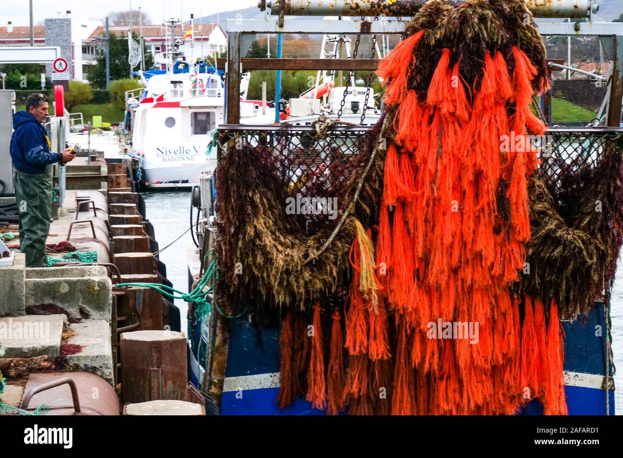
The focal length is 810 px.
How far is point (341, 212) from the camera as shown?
5.78 m

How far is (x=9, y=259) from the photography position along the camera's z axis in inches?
233

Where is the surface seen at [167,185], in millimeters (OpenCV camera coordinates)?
(-5699, -1730, 32031)

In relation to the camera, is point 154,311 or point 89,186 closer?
point 154,311

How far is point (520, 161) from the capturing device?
5316 mm

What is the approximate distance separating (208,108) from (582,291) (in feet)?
92.6

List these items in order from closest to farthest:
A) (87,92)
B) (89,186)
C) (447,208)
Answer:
(447,208), (89,186), (87,92)

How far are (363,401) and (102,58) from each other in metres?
71.6

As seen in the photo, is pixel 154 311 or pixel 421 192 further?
pixel 154 311

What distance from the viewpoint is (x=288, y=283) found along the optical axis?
18.6ft

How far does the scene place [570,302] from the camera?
19.1ft

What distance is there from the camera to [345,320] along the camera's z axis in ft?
19.7

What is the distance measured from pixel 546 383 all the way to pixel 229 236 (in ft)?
8.25

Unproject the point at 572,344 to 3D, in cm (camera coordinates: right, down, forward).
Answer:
(202, 89, 629)

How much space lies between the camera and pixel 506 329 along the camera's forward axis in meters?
5.79

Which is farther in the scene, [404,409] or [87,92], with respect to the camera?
[87,92]

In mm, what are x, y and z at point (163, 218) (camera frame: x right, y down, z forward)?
(-4631, -323, 25438)

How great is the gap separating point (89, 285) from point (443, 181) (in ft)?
9.32

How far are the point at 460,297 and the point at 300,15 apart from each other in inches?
92.8

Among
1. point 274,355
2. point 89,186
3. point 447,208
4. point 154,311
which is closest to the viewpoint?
point 447,208

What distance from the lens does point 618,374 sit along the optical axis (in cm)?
1048

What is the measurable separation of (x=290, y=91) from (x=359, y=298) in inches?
1583

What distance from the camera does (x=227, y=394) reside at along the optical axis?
6.33m
